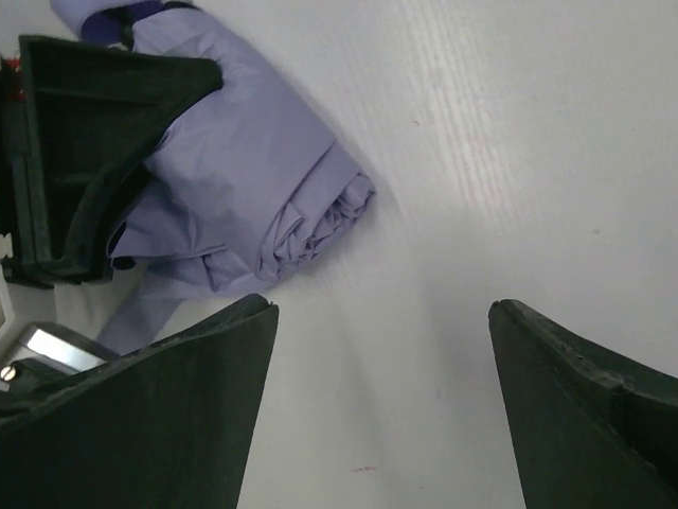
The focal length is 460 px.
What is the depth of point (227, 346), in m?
0.108
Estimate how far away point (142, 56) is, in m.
0.209
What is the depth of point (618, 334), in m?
0.250
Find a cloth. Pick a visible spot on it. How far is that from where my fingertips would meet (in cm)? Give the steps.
Where the fingertips would meet: pixel (380, 308), depth ≈ 14.9 cm
Cloth: pixel (259, 193), depth ≈ 21.7 cm
Ahead = object depth − fingertip depth = 21.7 − 14.9 = 6.8 cm
Right of the fingertips ≈ -5.9 cm
Down from the fingertips ≈ -4.6 cm
Total distance = √(ahead² + right² + down²) = √(6.8² + (-5.9)² + (-4.6)²) = 10.1 cm
